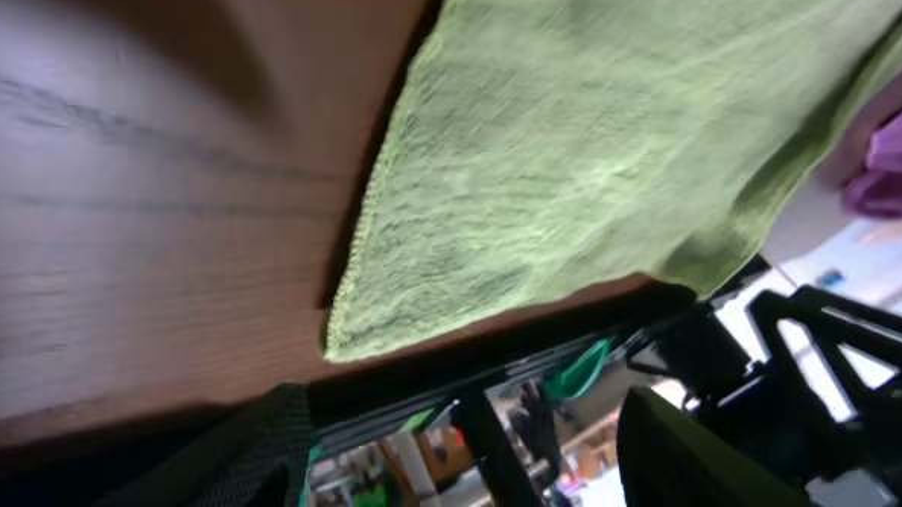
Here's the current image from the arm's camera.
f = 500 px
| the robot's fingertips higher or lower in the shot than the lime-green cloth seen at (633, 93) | lower |
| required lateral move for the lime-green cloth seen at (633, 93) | right |
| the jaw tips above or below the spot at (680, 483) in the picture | above |
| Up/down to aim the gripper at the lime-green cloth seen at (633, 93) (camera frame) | up |
